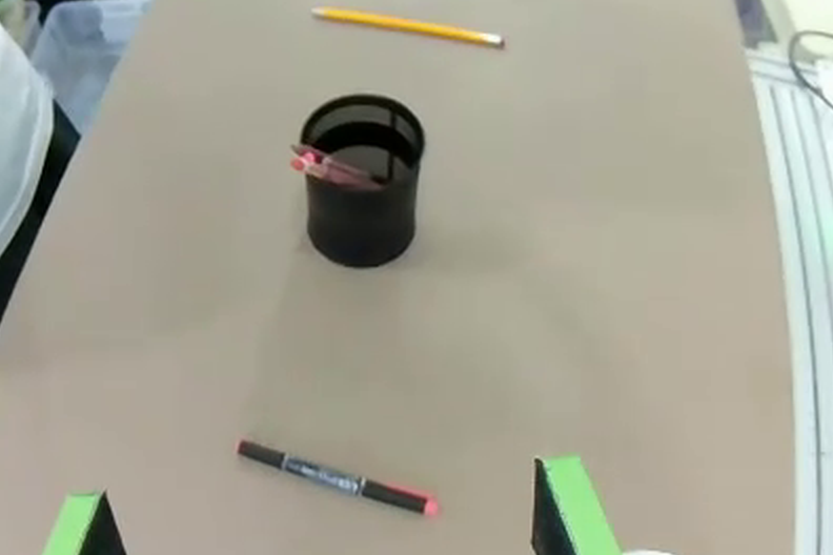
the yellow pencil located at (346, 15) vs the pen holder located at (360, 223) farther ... The yellow pencil
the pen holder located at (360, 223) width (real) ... 7.1 centimetres
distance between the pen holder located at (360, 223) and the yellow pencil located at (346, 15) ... 27.4 centimetres
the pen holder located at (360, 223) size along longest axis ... 12.2 centimetres
